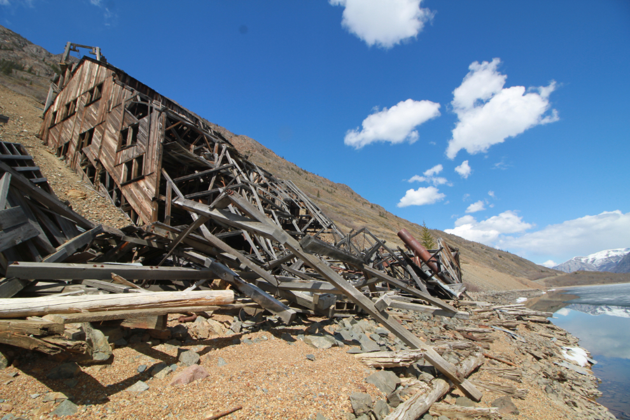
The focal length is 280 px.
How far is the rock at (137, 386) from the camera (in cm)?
276.4
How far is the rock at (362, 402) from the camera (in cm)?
308.5
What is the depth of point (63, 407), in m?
2.271
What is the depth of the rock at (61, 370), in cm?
266.8
